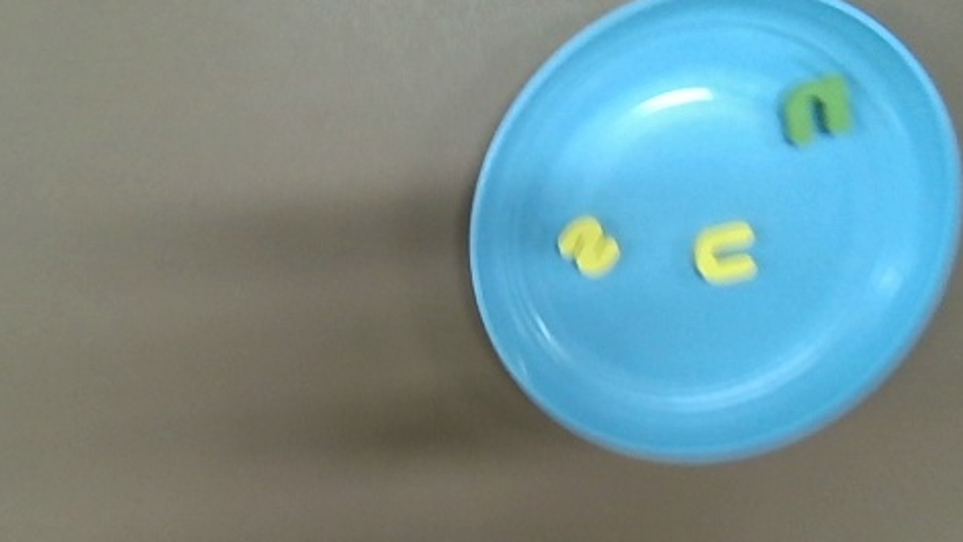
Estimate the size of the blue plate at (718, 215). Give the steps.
Real span ≈ 19.6 cm
Edge pixels: (535, 400), (897, 39)
Span in the image = √((897 − 535)² + (400 − 39)²) = 511 px
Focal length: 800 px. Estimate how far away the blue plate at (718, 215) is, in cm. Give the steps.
Distance = focal length × real span / span in the image = 800 × 19.6 / 511 = 30.7 cm
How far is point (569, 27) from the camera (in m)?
0.321
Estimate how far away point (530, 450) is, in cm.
38.8
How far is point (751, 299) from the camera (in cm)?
35.0
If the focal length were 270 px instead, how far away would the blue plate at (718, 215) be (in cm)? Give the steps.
Distance = focal length × real span / span in the image = 270 × 19.6 / 511 = 10.4 cm
